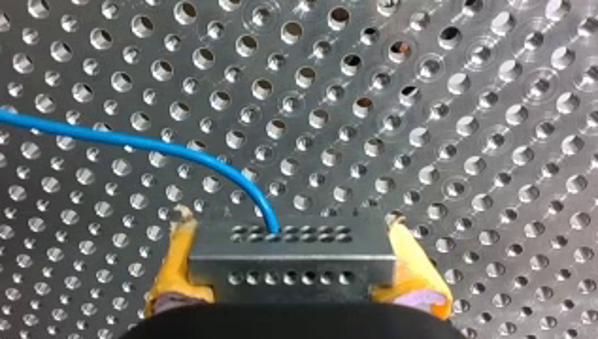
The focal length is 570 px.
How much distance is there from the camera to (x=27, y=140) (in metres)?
0.271

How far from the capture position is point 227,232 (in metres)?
0.119

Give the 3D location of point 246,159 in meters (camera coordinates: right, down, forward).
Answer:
(-0.025, -0.005, 0.265)

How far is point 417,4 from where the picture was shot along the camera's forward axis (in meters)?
0.224

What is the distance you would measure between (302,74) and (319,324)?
0.570 ft

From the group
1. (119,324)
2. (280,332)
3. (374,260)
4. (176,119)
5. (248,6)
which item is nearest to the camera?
(280,332)

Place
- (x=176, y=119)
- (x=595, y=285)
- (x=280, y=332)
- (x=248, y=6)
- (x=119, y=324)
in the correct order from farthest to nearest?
(x=119, y=324), (x=595, y=285), (x=176, y=119), (x=248, y=6), (x=280, y=332)

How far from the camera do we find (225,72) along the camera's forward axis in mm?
245

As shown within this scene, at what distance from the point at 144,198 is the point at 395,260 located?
7.91 inches

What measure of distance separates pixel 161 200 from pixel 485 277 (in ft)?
0.544

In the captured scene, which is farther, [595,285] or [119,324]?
[119,324]

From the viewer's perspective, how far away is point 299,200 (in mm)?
276

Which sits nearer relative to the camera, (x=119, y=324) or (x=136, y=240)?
(x=136, y=240)

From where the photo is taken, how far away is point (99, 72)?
0.823 feet

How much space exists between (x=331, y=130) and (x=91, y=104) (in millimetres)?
111

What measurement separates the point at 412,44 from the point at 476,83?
0.105ft

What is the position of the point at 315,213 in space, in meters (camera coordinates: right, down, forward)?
(0.008, 0.022, 0.277)

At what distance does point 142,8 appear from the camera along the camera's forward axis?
235 millimetres

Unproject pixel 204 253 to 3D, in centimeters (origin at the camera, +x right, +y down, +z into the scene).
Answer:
(-1.9, 1.7, 11.2)

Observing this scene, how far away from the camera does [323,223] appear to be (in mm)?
122

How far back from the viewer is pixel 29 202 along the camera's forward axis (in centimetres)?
29.0

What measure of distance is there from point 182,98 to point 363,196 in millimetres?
96

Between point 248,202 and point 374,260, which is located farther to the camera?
point 248,202
